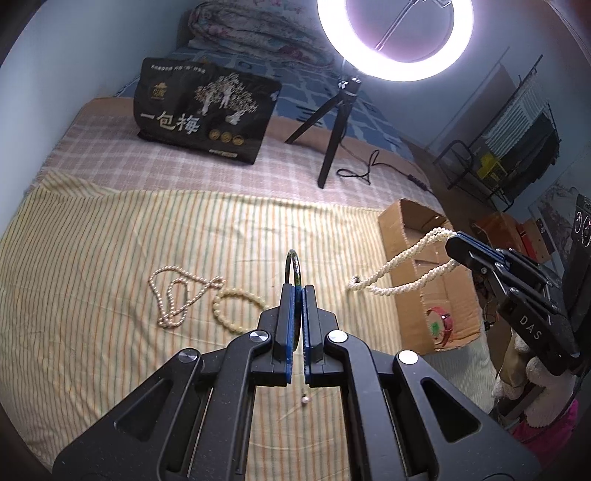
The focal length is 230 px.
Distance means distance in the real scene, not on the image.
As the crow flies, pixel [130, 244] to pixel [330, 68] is 44.1 inches.
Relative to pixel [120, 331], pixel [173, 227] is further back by 3.4 inches.
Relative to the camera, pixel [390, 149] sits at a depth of 26.7 inches.
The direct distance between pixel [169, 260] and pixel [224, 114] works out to 8.7 inches.
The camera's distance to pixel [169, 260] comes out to 9.2 inches.
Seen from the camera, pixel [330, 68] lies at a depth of 35.2 inches.
